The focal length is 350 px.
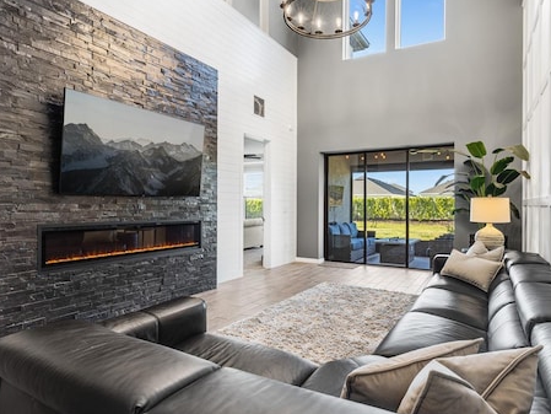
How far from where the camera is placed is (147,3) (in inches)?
174

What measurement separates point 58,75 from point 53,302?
2.08 m

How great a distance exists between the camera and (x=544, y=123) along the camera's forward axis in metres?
3.18

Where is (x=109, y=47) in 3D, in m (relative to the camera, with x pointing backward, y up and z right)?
(-3.93, 1.69, -1.73)

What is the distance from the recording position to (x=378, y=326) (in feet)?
10.9

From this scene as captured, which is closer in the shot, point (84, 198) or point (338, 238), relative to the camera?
point (84, 198)

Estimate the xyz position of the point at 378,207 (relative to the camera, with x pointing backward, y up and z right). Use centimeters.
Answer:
(-677, 0, 206)

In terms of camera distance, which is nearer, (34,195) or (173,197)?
(34,195)

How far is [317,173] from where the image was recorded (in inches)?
284

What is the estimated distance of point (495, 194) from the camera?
5068 millimetres

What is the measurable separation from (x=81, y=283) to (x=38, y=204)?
2.75ft

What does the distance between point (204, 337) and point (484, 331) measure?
1.67 meters

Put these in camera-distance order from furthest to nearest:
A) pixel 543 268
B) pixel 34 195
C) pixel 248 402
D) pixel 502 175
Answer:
1. pixel 502 175
2. pixel 34 195
3. pixel 543 268
4. pixel 248 402

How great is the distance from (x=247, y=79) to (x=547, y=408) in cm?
591

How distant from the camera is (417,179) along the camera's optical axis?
6.35 m

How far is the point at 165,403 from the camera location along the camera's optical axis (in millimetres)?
893

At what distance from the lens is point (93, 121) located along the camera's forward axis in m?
3.66

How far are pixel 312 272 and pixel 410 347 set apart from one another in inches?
180

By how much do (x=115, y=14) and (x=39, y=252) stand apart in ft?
8.76

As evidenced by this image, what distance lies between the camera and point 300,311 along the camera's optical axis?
12.6 feet

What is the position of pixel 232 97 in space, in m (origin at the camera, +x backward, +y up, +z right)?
(-5.73, 1.75, -0.66)

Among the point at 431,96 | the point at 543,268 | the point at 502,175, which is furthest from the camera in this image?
the point at 431,96
